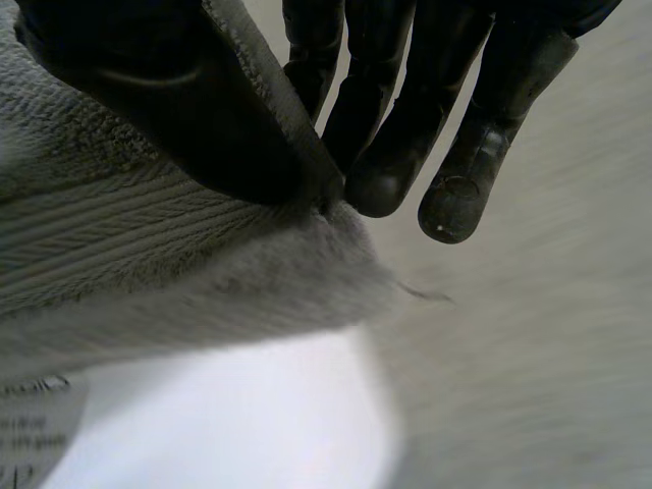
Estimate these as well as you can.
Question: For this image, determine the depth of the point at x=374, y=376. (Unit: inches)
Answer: Roughly 26 inches from the viewpoint.

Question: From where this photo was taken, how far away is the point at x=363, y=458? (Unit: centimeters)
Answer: About 62 centimeters.

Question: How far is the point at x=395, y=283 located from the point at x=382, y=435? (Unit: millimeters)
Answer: They're about 258 millimeters apart.

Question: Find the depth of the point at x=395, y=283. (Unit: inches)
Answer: The point at x=395, y=283 sits about 25 inches away.

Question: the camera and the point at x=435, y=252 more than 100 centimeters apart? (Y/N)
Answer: N.

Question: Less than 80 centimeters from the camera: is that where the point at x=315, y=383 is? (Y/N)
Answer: Y.

